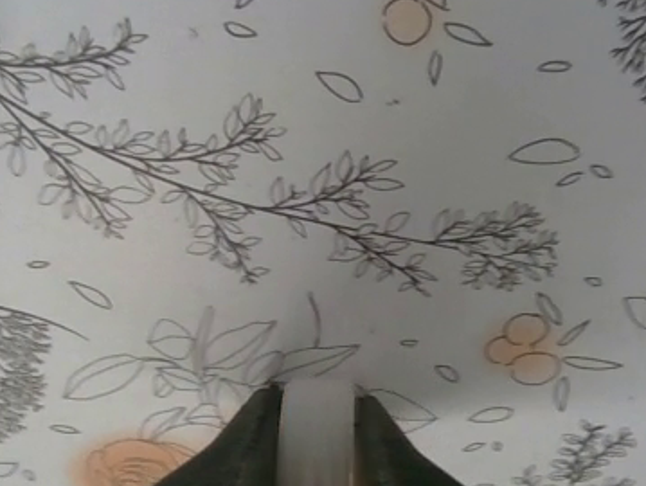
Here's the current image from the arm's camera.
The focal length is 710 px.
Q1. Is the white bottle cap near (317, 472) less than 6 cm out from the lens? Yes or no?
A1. no

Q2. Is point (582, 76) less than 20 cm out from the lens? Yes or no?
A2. yes

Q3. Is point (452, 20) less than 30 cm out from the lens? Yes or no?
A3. yes

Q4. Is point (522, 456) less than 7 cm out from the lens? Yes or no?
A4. no

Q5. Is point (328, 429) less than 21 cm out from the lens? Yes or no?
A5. yes

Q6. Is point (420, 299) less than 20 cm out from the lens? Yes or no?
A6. yes

